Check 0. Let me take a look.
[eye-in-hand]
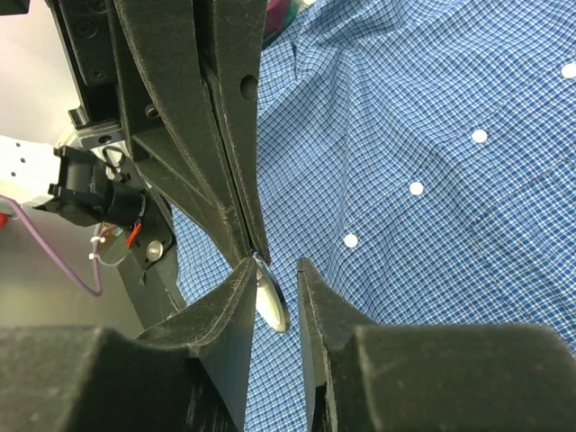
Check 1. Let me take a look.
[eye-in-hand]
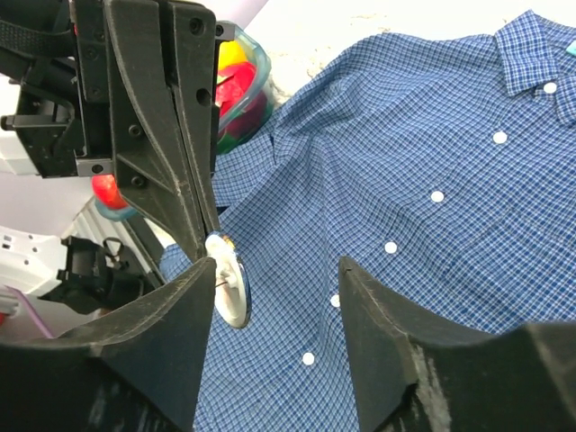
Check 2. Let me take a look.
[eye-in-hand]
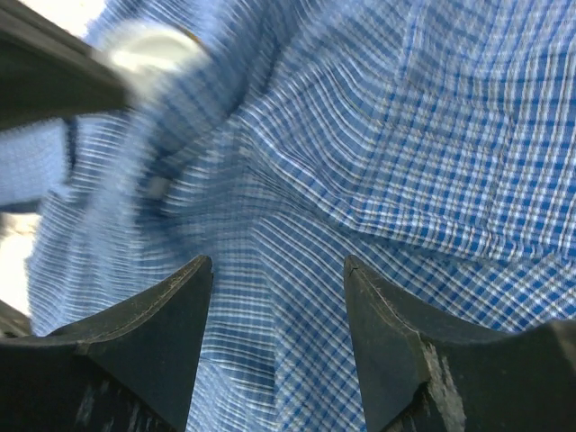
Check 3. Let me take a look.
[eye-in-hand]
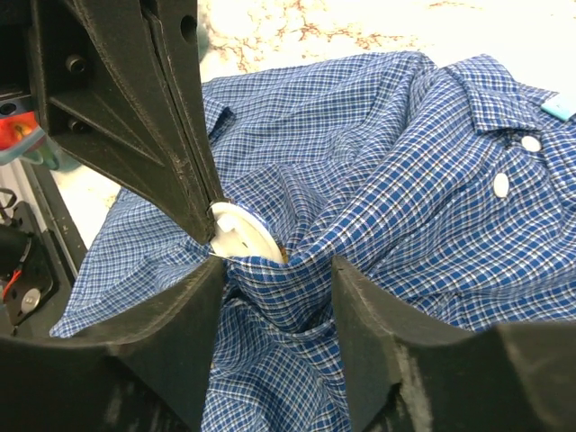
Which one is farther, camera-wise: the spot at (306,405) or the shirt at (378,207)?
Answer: The spot at (306,405), by depth.
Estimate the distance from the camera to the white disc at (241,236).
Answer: Depth: 139 mm.
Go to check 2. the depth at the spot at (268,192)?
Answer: The spot at (268,192) sits about 226 mm away.
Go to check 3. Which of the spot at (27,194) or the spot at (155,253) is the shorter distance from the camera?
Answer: the spot at (155,253)
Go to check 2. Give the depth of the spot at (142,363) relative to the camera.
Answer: 78 mm, roughly.
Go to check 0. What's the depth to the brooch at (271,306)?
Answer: Approximately 168 mm.
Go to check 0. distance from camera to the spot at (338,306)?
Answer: Looks like 91 mm.
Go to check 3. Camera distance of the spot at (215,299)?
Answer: 123 mm.
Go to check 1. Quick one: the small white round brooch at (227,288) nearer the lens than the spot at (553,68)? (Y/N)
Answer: Y.
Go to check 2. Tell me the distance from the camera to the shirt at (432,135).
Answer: The shirt at (432,135) sits about 183 mm away.
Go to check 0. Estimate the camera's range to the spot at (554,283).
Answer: Somewhere near 282 mm.
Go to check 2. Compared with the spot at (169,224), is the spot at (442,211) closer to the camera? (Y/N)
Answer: Y.
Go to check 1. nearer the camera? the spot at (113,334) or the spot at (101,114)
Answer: The spot at (113,334), it seems.
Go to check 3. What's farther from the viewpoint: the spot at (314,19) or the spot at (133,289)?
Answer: I'd go with the spot at (314,19).
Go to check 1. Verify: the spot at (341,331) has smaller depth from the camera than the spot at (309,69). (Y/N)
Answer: Y.
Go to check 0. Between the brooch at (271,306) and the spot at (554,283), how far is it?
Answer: Around 251 mm, point to point.
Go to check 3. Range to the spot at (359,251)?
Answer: It's 158 mm away.
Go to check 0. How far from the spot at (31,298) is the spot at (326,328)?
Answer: Straight line: 726 mm.
